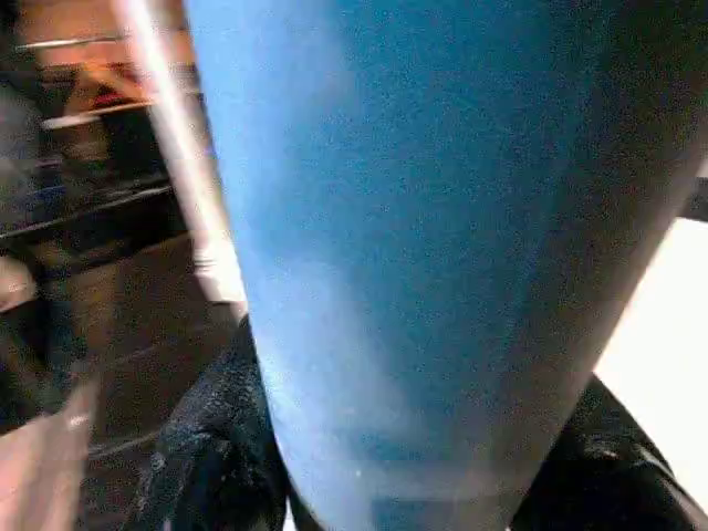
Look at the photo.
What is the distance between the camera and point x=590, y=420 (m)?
0.069
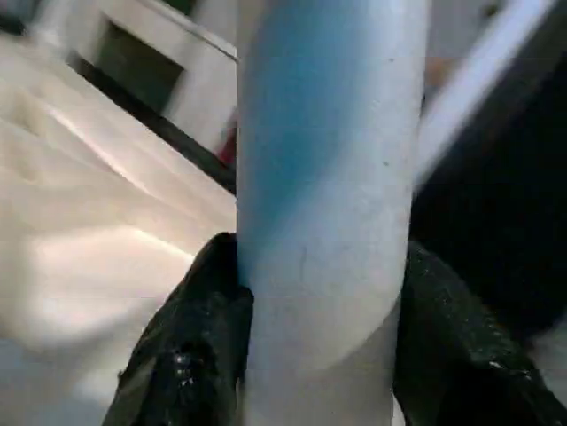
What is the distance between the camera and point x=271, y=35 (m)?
0.073
